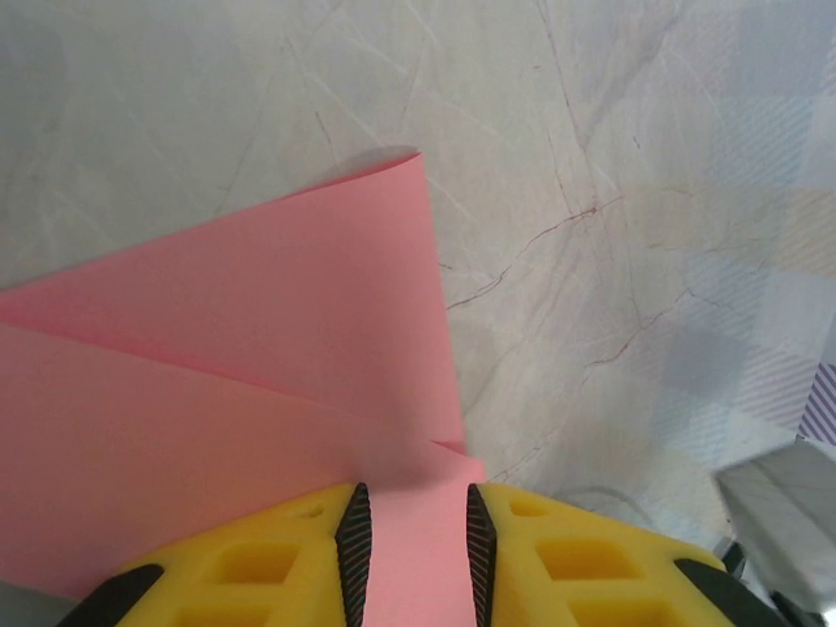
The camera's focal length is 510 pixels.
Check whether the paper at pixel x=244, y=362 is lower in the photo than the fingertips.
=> no
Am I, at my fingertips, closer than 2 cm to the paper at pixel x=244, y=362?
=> no
